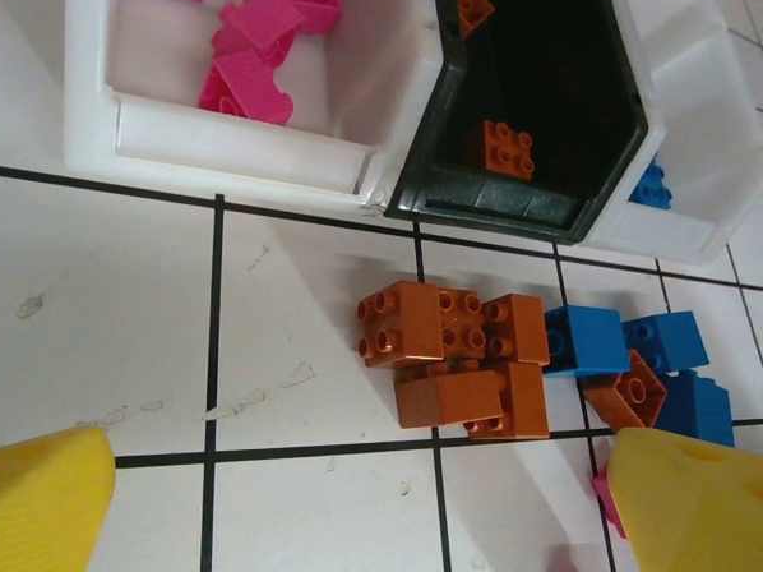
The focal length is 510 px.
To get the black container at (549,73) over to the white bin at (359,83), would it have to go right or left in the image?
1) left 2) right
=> 1
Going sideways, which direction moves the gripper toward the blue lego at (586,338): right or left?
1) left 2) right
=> 2
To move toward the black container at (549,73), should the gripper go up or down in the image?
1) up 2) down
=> 1
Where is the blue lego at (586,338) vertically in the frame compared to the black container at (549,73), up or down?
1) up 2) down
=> 2
